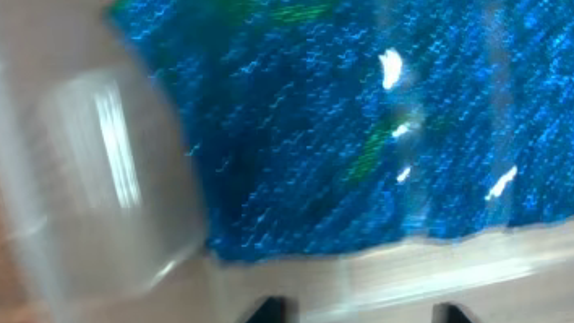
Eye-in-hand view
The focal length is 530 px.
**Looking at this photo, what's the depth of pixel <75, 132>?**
31.5 cm.

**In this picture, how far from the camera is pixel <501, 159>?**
24.7 cm.

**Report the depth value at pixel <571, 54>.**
22.9 cm.

